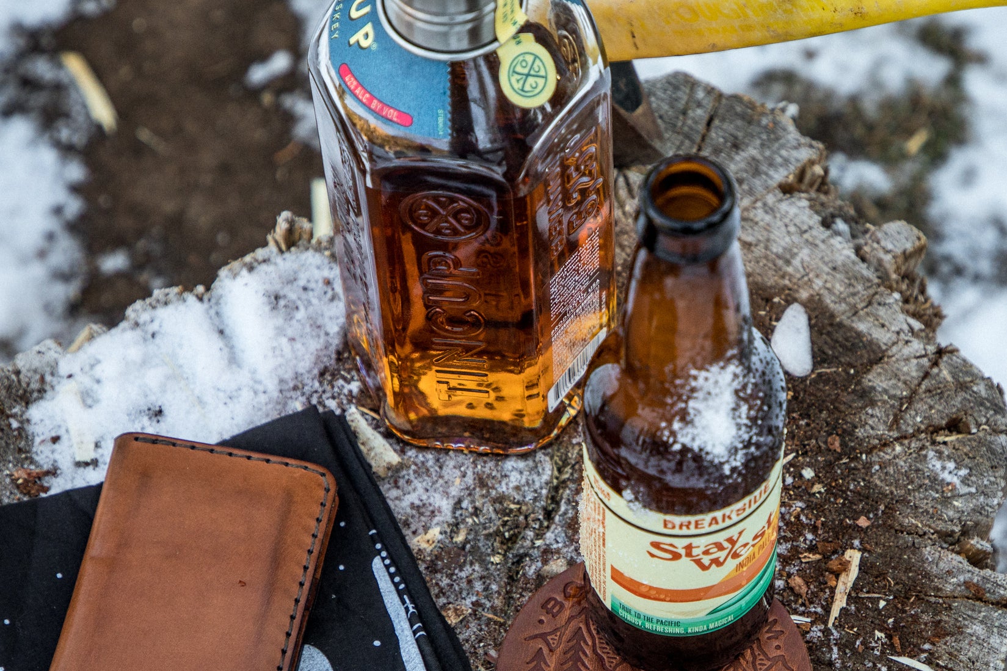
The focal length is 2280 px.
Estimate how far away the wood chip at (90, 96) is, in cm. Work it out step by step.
Edge pixels: (69, 51), (113, 132)
Physical size ~ 5.0 cm
Size in the image = sqrt((113 - 69)**2 + (132 - 51)**2) = 92 px
Depth = focal length * physical size / size in the image = 2280 * 5.0 / 92 = 123.9 cm
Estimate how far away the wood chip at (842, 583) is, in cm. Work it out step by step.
Edge pixels: (852, 549), (832, 625)
Physical size ~ 2.8 cm
Size in the image = sqrt((852 - 832)**2 + (625 - 549)**2) = 79 px
Depth = focal length * physical size / size in the image = 2280 * 2.8 / 79 = 80.8 cm
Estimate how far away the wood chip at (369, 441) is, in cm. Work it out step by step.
Edge pixels: (345, 413), (393, 468)
Physical size ~ 2.6 cm
Size in the image = sqrt((393 - 345)**2 + (468 - 413)**2) = 73 px
Depth = focal length * physical size / size in the image = 2280 * 2.6 / 73 = 81.2 cm
